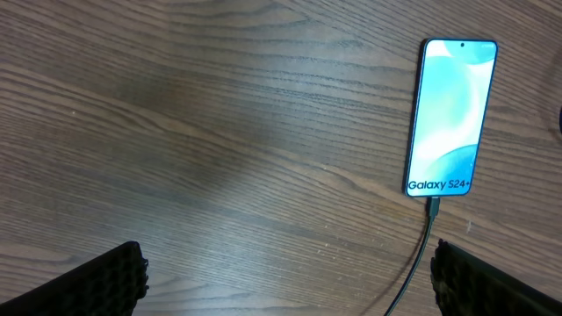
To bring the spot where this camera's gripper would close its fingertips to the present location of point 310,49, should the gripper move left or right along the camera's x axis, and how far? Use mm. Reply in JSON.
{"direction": "right", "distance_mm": 27}

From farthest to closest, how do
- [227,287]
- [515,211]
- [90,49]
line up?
[515,211] > [227,287] > [90,49]

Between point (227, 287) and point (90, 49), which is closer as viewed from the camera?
point (90, 49)

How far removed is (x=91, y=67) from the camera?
238 mm

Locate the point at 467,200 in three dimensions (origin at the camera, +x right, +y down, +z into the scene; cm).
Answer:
(21.1, 4.8, 32.1)

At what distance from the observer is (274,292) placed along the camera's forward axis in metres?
0.32

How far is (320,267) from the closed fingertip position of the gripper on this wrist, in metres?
0.24

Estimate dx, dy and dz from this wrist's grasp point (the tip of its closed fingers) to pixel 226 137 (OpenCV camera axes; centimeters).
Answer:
(-5.1, -5.4, 17.3)

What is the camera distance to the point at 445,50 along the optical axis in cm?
26.5

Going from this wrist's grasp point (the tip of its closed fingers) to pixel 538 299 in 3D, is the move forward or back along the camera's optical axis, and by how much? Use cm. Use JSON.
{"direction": "back", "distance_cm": 3.5}

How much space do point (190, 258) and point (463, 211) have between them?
0.31 meters

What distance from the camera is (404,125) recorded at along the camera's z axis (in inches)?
11.33

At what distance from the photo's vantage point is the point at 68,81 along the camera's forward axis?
239 millimetres

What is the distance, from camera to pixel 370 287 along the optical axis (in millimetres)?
335

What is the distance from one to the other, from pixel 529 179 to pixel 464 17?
201 mm

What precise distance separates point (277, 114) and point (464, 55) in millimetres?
186

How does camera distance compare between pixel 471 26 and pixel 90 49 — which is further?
pixel 471 26

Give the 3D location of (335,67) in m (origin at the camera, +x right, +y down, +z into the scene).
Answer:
(0.049, -0.085, 0.265)

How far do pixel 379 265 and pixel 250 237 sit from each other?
0.15 metres

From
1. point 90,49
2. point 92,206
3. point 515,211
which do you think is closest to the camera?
point 90,49

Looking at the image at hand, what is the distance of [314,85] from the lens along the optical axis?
0.27 meters

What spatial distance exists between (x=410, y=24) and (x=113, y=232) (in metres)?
0.35

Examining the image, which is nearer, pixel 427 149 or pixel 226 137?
pixel 226 137

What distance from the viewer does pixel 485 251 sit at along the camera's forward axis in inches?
13.50

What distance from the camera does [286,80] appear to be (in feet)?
0.86

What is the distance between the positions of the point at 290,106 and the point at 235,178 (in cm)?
8.7

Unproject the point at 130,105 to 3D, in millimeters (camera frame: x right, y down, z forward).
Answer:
(-133, -46, 250)
